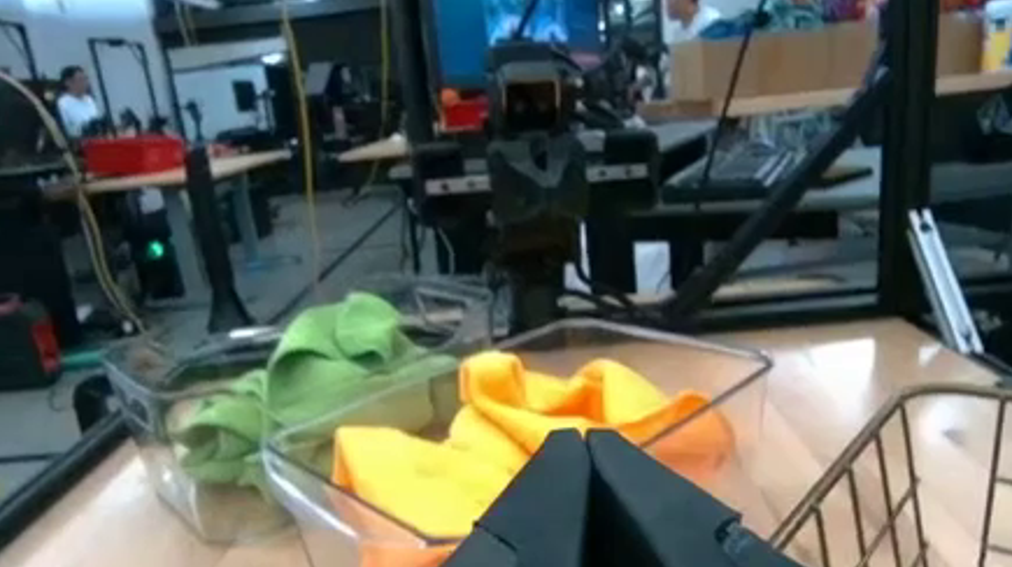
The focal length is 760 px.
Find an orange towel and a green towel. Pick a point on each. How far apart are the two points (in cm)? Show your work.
Orange towel: pixel (431, 482), depth ≈ 33.1 cm
Green towel: pixel (345, 359), depth ≈ 54.3 cm
Offset in the image plane ≈ 9.9 cm
Depth offset = 54.3 - 33.1 = 21.2 cm
Total distance = √(offset in the image plane² + depth offset²) = √(9.9² + 21.2²) = 23.4 cm
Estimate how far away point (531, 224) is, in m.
0.583
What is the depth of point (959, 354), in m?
0.653
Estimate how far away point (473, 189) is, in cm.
60.3
